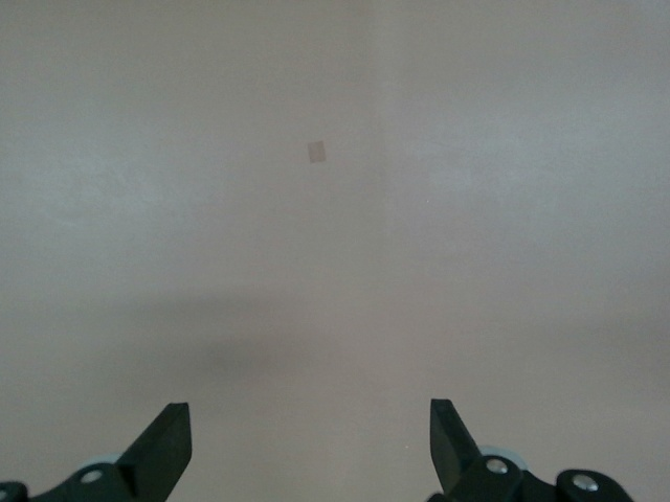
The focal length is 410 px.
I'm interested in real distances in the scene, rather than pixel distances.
(1) Give me the direct distance from the spot at (216,432) to the spot at (125,189). No need to be exact.
Solution: 0.40 metres
(2) What's the as-the-crow-flies distance from the spot at (358,80) to the spot at (255,162)? No need to be exact.
Solution: 0.19 metres
(3) Tell me if the spot at (216,432) is nearer to the camera than 0.4 metres. Answer yes or no.
Solution: No
(4) what depth is the spot at (255,162) at
No need to be exact.
Solution: 0.59 metres
(5) Find out if the spot at (600,207) is farther than 1 metre from the camera
Answer yes or no.
Solution: No
(6) Depth estimate for the spot at (358,80), please. No need to be exact.
Solution: 0.57 metres
(7) Please give distance of the spot at (600,207) from the spot at (448,69). No need to be exact.
Solution: 0.30 metres
